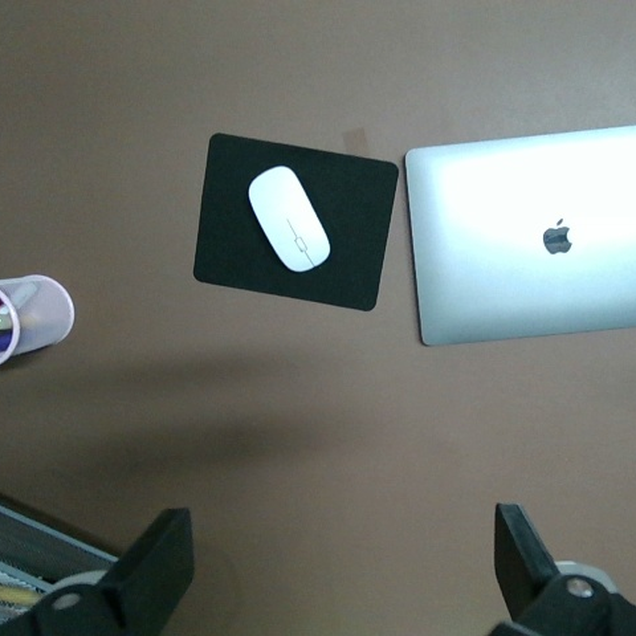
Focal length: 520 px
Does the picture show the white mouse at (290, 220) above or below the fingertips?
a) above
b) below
a
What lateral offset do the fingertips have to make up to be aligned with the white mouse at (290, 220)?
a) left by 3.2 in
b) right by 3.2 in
a
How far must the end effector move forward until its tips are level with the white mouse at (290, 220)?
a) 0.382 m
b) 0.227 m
a
